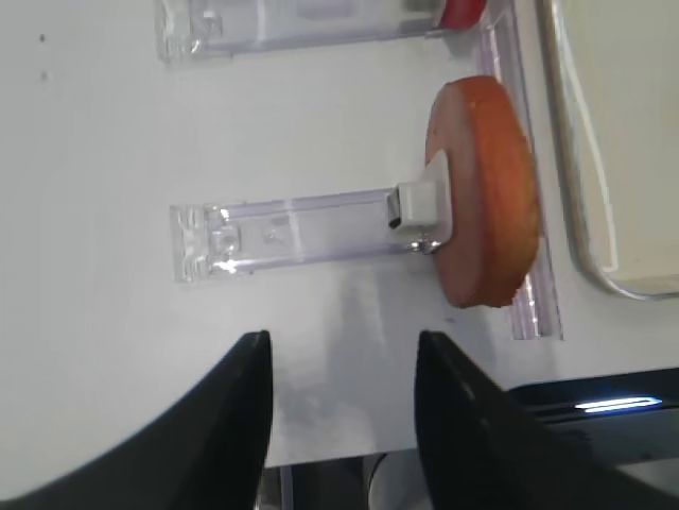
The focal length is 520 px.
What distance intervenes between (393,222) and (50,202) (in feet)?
0.570

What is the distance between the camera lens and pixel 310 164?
0.892 ft

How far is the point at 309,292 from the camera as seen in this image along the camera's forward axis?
26.3 cm

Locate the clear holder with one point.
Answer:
(292,228)

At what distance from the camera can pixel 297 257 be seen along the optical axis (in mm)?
265

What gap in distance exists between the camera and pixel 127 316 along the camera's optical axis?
0.259m

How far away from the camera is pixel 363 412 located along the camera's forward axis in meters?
0.255

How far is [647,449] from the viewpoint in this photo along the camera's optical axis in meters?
0.265

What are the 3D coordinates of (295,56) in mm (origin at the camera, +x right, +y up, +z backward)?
(-24, 93, -279)

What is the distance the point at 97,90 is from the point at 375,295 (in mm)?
179

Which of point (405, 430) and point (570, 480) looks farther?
point (405, 430)

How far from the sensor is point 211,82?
0.905ft

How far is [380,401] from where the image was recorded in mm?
256

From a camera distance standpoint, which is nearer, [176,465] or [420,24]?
[176,465]

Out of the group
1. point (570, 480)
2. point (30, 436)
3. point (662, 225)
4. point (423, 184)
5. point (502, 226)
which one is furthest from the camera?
point (662, 225)

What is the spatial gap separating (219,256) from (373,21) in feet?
0.490

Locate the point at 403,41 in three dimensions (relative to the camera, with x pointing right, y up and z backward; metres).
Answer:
(0.034, 0.102, -0.281)

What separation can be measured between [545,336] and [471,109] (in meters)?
0.139
